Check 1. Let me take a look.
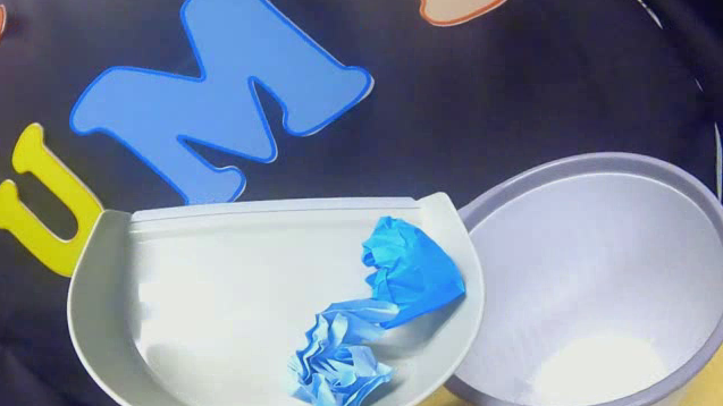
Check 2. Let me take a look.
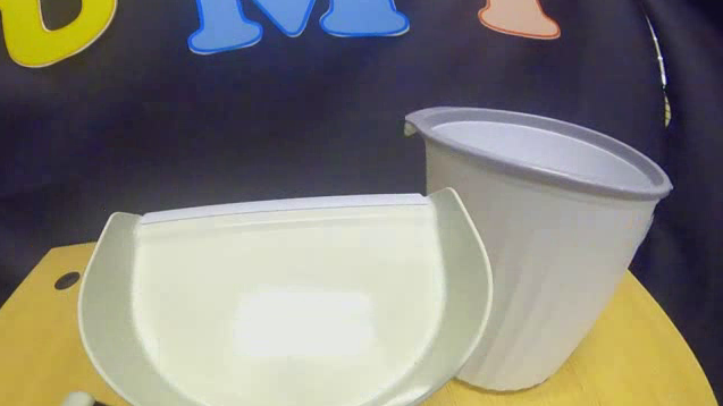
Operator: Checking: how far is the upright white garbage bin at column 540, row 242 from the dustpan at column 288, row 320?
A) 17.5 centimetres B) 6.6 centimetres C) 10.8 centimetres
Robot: A
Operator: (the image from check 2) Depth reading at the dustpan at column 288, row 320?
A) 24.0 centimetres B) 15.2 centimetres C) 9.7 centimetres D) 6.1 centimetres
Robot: B
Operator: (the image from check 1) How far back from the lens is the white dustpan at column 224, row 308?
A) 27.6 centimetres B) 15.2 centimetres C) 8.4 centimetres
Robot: B
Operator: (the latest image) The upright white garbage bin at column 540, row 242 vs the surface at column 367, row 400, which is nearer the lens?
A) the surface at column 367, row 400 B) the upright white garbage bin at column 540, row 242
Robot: A
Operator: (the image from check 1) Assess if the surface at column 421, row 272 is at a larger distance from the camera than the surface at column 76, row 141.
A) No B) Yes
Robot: A
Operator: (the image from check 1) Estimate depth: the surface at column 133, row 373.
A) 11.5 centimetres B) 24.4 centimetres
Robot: A
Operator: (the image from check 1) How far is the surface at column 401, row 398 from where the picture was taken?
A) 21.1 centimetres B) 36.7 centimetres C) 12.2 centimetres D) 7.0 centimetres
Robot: C
